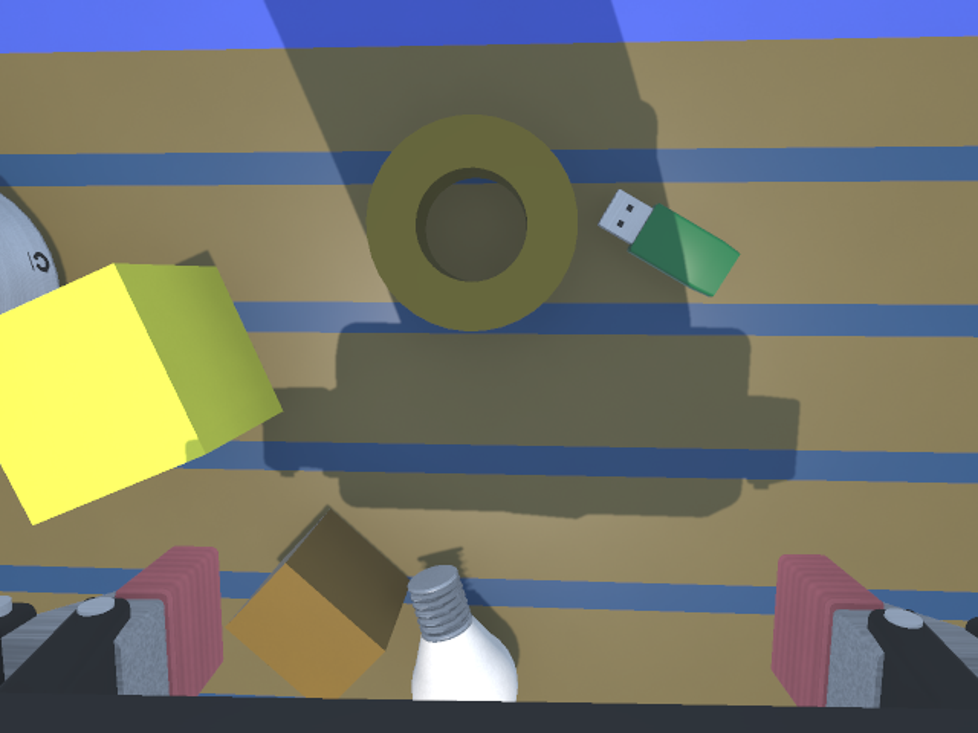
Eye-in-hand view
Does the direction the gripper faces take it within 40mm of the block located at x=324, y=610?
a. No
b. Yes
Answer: a.
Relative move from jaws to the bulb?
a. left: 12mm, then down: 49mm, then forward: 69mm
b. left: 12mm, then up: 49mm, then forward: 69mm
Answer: a.
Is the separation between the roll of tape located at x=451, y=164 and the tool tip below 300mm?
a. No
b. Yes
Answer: b.
